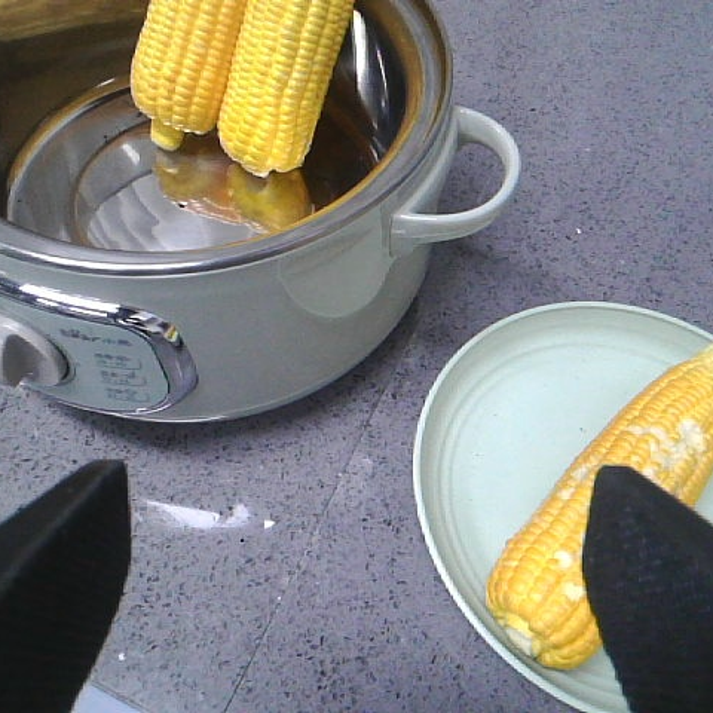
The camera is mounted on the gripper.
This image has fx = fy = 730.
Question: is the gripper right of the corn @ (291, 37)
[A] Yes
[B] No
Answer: A

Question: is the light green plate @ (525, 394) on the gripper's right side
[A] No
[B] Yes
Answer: B

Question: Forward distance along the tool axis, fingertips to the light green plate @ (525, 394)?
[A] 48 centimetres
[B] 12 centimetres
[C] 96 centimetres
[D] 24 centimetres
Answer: D

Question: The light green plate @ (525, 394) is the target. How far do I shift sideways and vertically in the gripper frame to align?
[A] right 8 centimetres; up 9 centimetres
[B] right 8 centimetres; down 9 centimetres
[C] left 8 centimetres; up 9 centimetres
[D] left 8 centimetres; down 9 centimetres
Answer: B

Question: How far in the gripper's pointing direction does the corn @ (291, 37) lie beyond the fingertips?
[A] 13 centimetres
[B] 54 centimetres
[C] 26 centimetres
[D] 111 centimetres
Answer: C

